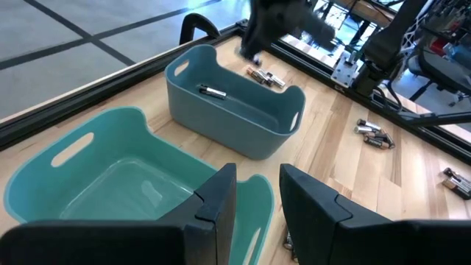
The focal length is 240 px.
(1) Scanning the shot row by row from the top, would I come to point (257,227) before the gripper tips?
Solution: no
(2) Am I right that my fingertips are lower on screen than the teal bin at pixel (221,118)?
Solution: yes
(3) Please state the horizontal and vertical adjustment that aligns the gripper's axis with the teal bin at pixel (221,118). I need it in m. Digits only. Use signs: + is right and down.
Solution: [-0.032, 0.034]
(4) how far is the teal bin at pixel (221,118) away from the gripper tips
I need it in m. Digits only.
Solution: 0.219
